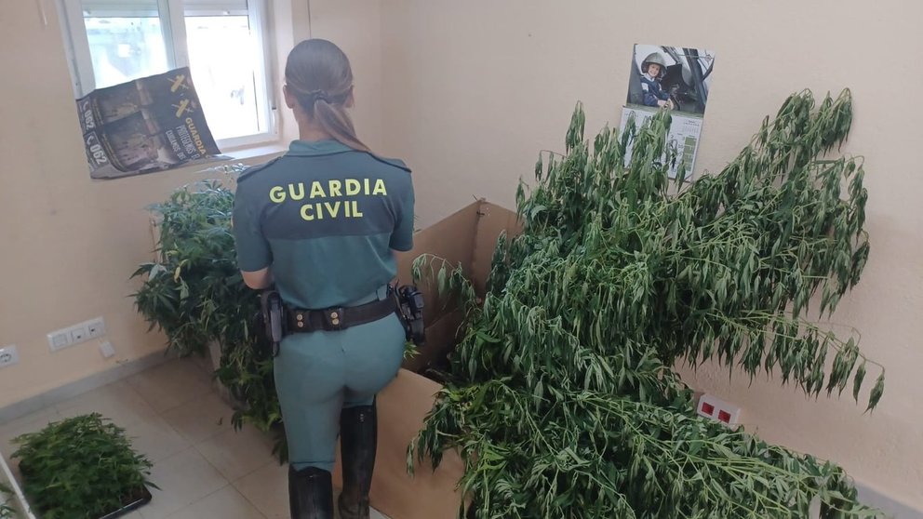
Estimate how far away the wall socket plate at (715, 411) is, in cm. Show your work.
Edge pixels: (697, 402), (738, 418)
True size ≈ 16.4 cm
Apparent size = √((738 - 697)² + (418 - 402)²) = 44 px
Focal length ≈ 600 px
Distance = focal length × true size / apparent size = 600 × 16.4 / 44 = 223.6 cm
